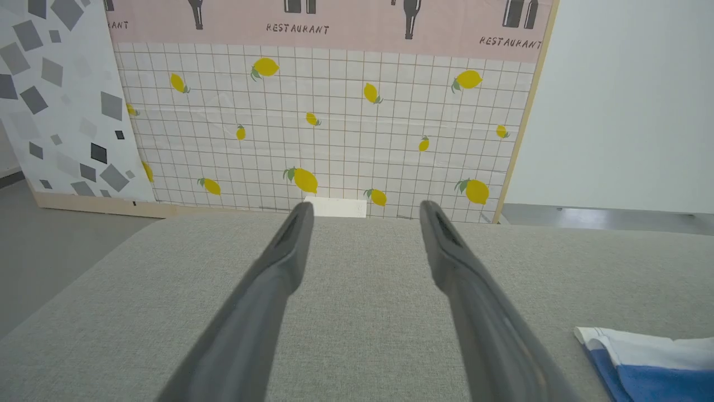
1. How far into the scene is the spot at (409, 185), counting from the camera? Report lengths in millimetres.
912 mm
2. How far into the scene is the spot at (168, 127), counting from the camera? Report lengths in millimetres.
870 mm
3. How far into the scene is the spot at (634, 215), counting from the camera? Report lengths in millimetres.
1102 mm
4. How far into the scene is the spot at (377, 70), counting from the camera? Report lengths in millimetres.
770 mm
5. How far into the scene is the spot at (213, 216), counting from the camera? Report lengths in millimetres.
443 mm
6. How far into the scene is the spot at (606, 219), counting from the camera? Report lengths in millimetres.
1118 mm
